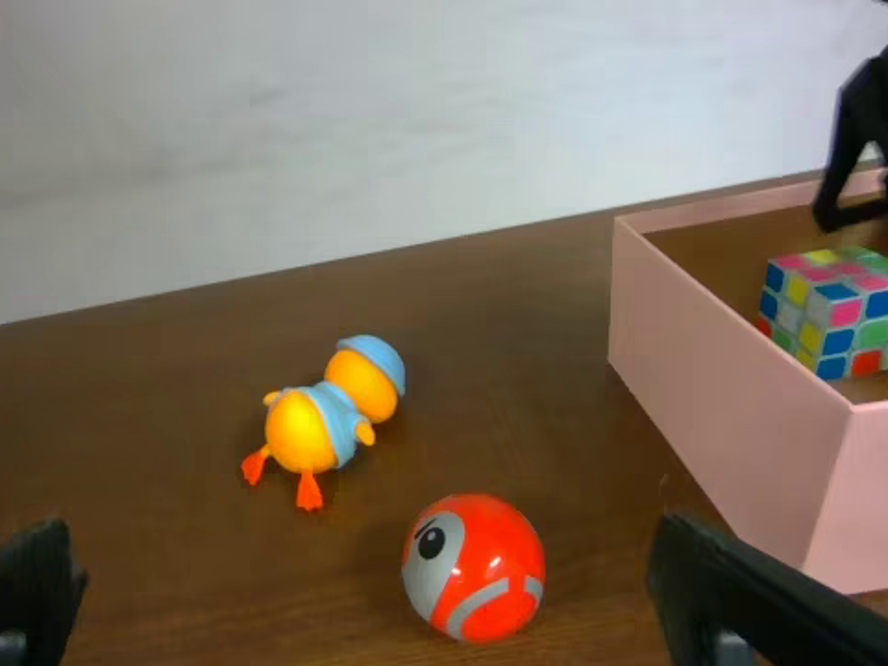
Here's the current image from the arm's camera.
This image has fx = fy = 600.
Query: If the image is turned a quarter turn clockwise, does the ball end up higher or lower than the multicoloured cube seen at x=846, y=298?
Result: Higher
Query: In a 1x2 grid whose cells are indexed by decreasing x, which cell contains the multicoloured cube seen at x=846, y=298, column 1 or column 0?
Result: Column 0
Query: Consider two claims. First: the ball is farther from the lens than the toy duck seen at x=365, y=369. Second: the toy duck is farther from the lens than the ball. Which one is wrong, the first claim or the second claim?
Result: The first claim
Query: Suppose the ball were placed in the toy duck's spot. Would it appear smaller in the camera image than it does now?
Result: Yes
